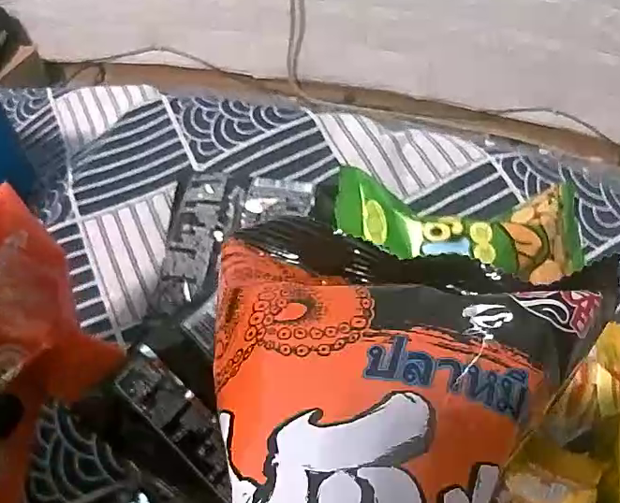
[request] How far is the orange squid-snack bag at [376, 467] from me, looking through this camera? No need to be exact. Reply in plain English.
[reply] Around 8 cm.
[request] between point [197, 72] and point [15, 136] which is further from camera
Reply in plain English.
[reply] Point [197, 72] is more distant.
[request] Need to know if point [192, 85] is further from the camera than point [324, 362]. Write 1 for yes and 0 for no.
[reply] 1
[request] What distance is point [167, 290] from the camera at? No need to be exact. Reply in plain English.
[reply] It's about 27 cm away.
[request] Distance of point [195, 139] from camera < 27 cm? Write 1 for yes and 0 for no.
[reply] 0
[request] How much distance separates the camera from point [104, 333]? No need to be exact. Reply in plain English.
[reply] I'd say 28 cm.
